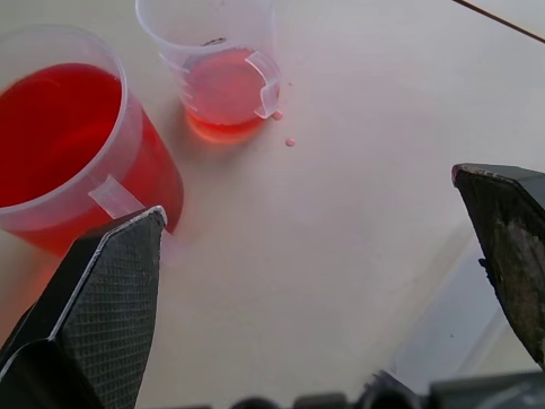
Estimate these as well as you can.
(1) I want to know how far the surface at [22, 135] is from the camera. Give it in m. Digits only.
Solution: 0.215
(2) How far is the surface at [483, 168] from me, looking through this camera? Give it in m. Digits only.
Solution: 0.091
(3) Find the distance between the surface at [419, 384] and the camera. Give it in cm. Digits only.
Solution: 22.0
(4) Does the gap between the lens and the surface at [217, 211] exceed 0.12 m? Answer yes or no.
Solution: Yes.
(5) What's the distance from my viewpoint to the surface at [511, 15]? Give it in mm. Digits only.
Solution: 310
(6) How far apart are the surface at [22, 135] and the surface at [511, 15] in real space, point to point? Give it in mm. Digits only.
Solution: 327
